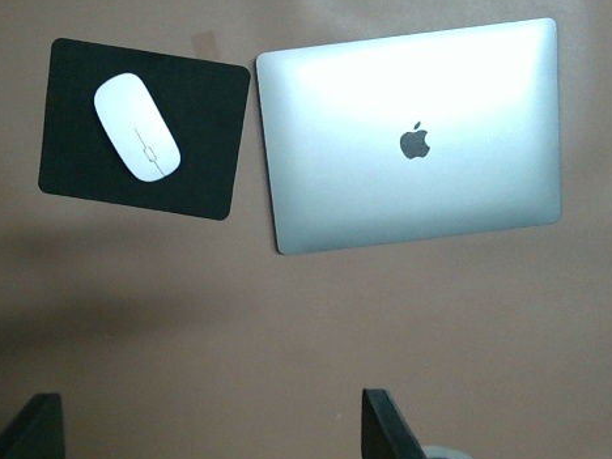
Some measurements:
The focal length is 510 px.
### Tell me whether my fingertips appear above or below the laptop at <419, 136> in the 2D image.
below

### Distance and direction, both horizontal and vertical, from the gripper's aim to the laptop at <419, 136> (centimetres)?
18.7cm to the right and 10.7cm up

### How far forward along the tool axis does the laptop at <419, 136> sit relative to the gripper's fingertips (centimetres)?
36.9cm

